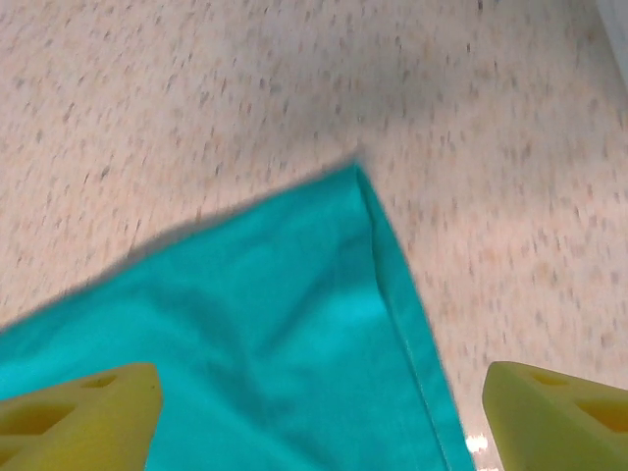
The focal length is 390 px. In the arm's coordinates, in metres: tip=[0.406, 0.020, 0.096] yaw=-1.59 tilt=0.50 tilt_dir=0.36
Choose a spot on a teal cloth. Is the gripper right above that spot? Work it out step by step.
Teal cloth: at (280, 323)
Where the gripper would land: (357, 316)
Error right in the image ≈ -0.036 m
Error up in the image ≈ -0.005 m
Image right, in the arm's axes = (cos(yaw), sin(yaw)) = (cos(-1.59), sin(-1.59)) = (-0.019, -1.000)
Image up, in the arm's axes = (-sin(yaw), cos(yaw)) = (1.000, -0.019)
Move = error right × image right + error up × image up = -0.036 × (-0.019, -1.000) + (-0.005) × (1.000, -0.019) = (-0.004, 0.036) m
Target = tip + move = (0.406, 0.020) + (-0.004, 0.036) = (0.402, 0.056) m
Distance to move = √((-0.004)² + 0.036²) = 0.036 m
Lined up (within 0.02 m)? 0.036 ≥ 0.02, so no
